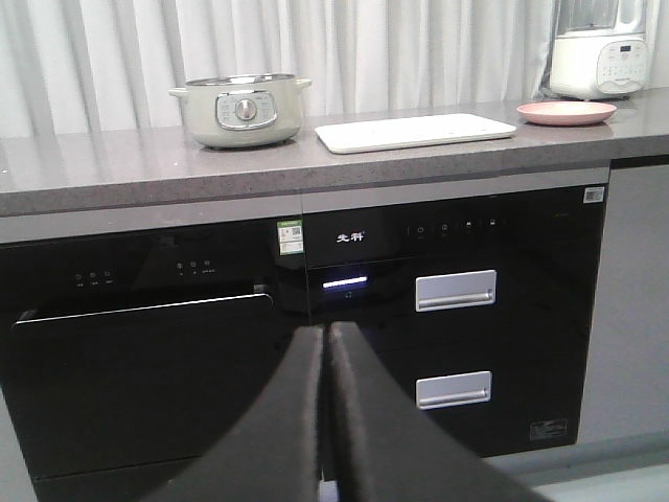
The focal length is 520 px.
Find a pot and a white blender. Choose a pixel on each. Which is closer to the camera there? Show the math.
Pot: at (243, 110), depth ≈ 100.5 cm
White blender: at (600, 51), depth ≈ 131.3 cm
Compare the depths: 100.5 < 131.3
Closer: pot
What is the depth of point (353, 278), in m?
0.991
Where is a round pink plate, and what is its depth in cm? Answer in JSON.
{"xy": [551, 112], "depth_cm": 116.5}
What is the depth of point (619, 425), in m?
1.194
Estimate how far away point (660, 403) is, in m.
1.185
